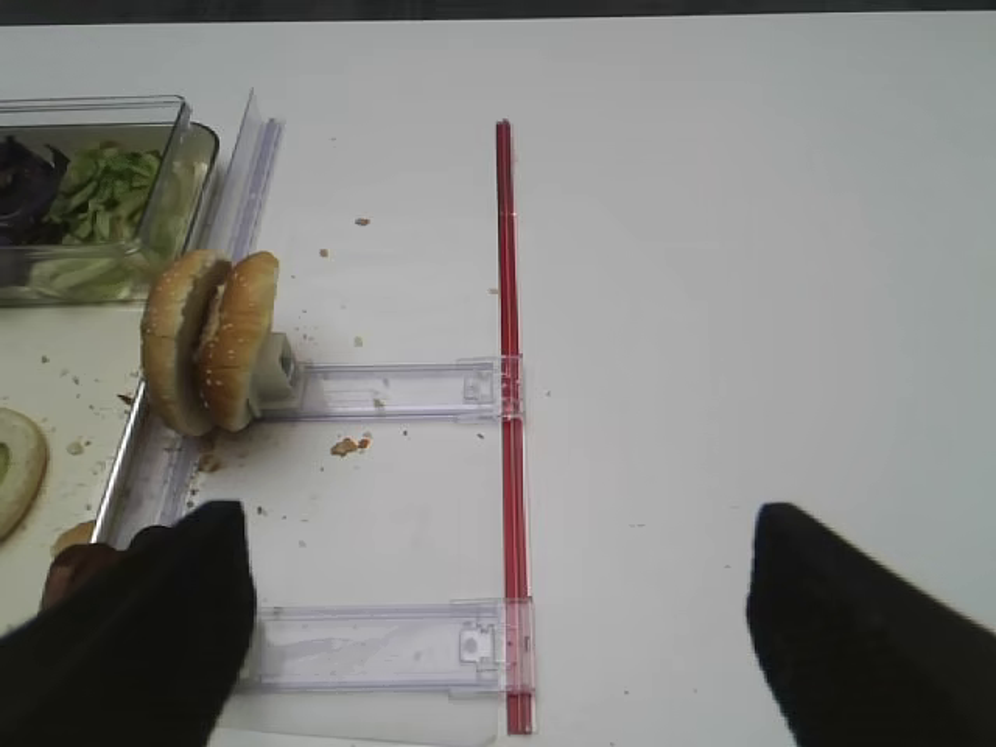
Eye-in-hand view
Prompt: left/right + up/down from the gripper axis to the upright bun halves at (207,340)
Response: The in-plane displacement from the gripper axis to the upright bun halves at (207,340) amounts to 5.1 inches left and 1.8 inches down.

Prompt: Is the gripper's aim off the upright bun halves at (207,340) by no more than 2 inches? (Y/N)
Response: N

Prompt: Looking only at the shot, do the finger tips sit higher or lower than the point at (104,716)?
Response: The finger tips are higher in the shot.

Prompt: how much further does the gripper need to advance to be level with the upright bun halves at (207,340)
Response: To be level with the upright bun halves at (207,340), the gripper must still advance 8.6 inches.

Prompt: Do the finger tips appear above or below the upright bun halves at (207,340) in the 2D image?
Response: In the 2D image, the finger tips are below the upright bun halves at (207,340).

